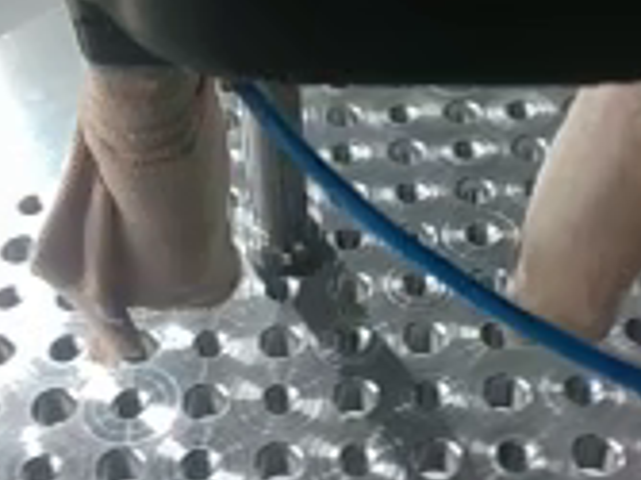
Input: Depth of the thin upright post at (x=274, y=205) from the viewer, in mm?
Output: 236 millimetres
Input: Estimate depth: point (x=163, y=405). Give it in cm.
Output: 22.1 centimetres
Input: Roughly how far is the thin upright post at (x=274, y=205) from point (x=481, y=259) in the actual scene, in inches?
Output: 1.8 inches
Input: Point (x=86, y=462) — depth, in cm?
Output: 21.3 centimetres
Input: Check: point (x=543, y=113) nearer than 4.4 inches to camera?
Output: nope
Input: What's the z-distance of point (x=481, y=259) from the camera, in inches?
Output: 9.6 inches
